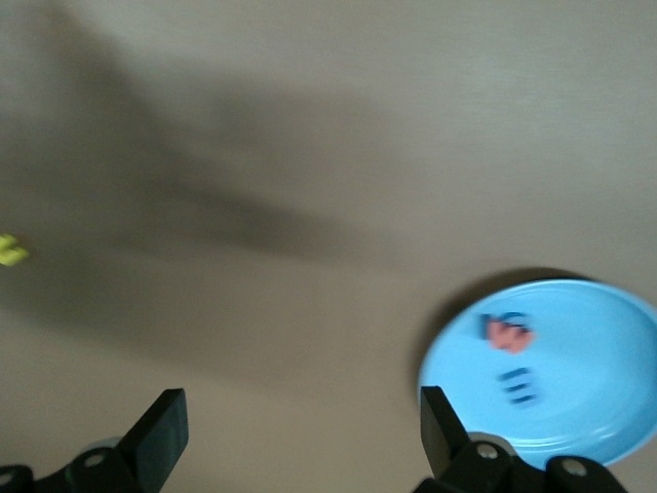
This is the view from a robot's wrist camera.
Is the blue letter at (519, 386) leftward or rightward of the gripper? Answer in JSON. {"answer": "right"}
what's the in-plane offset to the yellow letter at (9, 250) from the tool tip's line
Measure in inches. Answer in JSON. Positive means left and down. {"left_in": 10.9, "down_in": -1.4}
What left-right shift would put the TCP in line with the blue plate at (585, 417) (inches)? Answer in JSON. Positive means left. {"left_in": -9.3}
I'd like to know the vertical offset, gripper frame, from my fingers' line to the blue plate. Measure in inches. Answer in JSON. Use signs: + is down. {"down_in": 4.3}
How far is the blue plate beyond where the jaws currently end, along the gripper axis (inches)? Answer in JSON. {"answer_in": 6.6}
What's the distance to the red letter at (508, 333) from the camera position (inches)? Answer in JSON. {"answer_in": 12.3}
